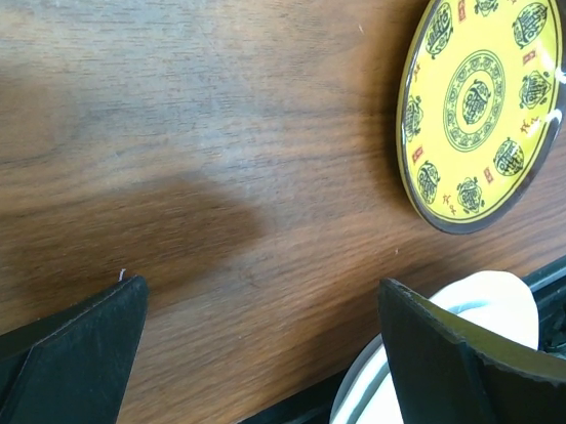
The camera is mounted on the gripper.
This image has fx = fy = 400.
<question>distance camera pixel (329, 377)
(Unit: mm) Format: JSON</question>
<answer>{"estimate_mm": 236}</answer>
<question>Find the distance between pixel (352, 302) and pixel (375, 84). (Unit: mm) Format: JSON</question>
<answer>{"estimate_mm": 117}</answer>
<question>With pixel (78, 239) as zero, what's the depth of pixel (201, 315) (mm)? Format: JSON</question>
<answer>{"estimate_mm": 37}</answer>
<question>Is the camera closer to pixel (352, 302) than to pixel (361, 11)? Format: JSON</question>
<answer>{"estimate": false}</answer>
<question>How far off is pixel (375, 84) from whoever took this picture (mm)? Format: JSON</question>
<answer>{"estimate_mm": 188}</answer>
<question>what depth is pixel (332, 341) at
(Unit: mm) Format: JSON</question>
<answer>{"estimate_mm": 227}</answer>
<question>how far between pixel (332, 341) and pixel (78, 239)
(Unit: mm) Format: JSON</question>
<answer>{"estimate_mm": 149}</answer>
